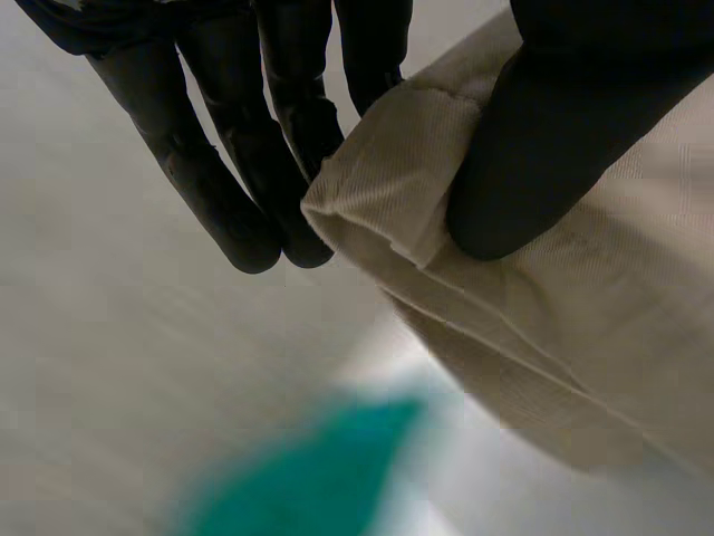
Relative to the camera, the spot at pixel <27, 348> sits at a depth of 18.4 in.
Relative to the camera, the spot at pixel <88, 411> sits at a depth of 19.3 in.
Relative to the camera, the spot at pixel <115, 217> sits at a depth of 18.9 in.
Relative to the camera, the spot at pixel <404, 343> sits at a depth of 22.7 in.
Relative to the camera, the spot at pixel <336, 485> sits at a depth of 15.0 in.
Relative to the camera, the spot at pixel <113, 185> sits at a depth of 18.8 in.
